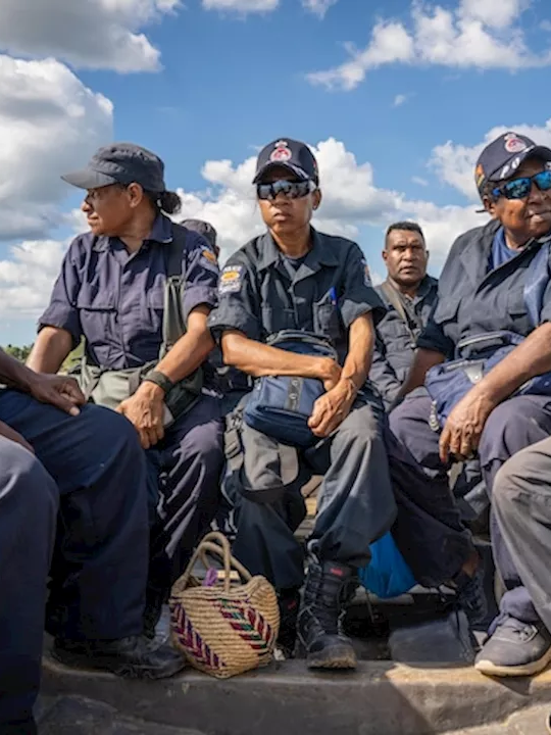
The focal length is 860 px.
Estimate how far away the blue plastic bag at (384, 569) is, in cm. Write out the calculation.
Edge pixels: (371, 544), (399, 596)
Physical size ≈ 24.8 cm
Size in pixels = √((399 − 371)² + (596 − 544)²) = 59 px
Distance = focal length × physical size / size in pixels = 860 × 24.8 / 59 = 361.5 cm
